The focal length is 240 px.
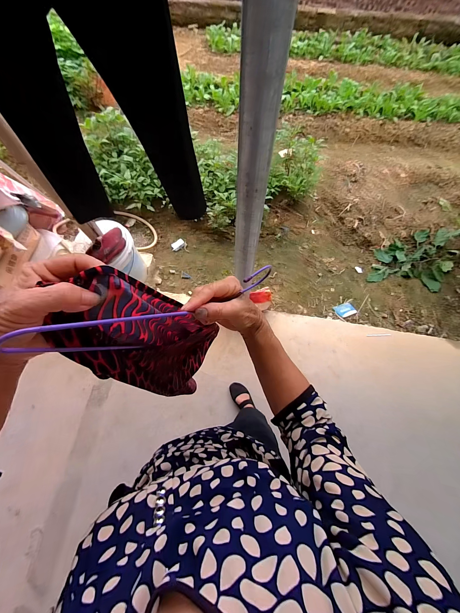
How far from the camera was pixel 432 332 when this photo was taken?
144.6 centimetres

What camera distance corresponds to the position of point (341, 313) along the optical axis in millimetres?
1472

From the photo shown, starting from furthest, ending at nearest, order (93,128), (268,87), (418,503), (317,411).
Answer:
(93,128)
(418,503)
(268,87)
(317,411)

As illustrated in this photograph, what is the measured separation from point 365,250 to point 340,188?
55.6cm

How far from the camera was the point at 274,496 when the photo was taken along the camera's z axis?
0.766 ft

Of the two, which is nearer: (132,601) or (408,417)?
(132,601)

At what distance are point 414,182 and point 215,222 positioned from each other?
158.9 cm

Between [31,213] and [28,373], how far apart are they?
1.11 m

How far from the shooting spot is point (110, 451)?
1123mm

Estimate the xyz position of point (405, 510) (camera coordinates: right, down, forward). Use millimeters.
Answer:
(853, 993, 1153)

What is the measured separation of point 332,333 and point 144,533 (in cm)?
130.7

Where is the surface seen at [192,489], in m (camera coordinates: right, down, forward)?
(-0.042, 0.202, 0.263)

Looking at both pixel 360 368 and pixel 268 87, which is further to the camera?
pixel 360 368

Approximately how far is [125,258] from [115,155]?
3.622 ft

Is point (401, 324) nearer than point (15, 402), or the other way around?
point (15, 402)

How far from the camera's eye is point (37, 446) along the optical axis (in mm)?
1135

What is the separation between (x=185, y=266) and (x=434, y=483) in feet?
5.65

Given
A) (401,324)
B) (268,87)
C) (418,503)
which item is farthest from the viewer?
(401,324)

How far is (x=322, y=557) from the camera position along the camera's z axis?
0.18 meters

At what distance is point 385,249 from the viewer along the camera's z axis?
1.66 metres

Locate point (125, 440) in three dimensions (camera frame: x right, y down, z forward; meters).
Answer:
(-0.502, 0.645, 1.141)

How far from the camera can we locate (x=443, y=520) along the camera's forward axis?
1.01 m

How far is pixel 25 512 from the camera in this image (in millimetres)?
1014
